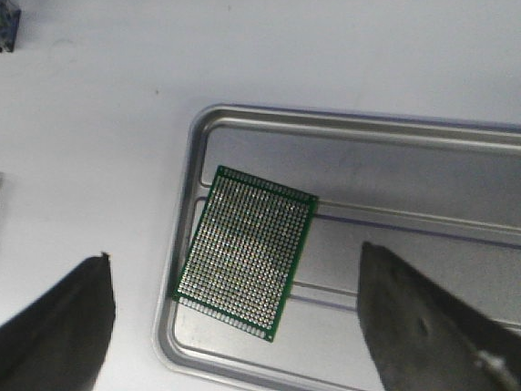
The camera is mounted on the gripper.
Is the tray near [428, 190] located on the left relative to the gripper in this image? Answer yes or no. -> No
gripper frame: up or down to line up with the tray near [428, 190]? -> down
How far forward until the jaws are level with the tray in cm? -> 11.7
